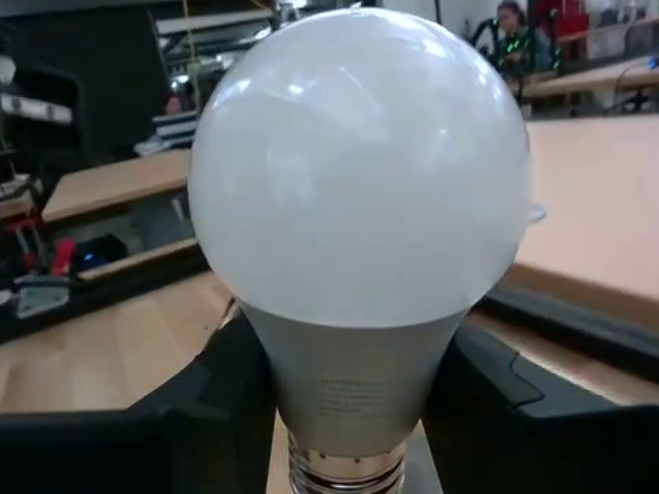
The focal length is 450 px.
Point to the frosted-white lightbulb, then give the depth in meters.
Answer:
(359, 165), 0.054 meters

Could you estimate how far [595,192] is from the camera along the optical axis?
541 mm

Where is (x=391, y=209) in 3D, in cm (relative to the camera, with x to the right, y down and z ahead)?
(0.8, -0.5, 5.5)

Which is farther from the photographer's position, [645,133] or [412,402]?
[645,133]

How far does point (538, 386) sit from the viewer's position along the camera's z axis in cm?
6.7

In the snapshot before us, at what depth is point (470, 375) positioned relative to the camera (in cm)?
7.4

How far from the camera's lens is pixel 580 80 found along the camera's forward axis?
142.6 centimetres

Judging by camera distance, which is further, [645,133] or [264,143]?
[645,133]

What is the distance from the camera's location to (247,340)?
0.08m

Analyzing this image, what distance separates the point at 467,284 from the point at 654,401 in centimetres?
23.6

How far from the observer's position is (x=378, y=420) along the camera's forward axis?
77mm

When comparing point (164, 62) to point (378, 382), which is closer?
point (378, 382)

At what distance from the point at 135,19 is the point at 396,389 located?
3484 millimetres

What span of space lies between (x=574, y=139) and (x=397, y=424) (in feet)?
3.06

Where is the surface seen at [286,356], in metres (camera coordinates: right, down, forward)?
(-0.007, 0.017, 0.070)

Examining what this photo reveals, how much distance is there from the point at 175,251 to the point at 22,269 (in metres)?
0.18

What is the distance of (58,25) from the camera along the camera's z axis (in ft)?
8.84

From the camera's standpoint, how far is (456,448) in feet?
0.26
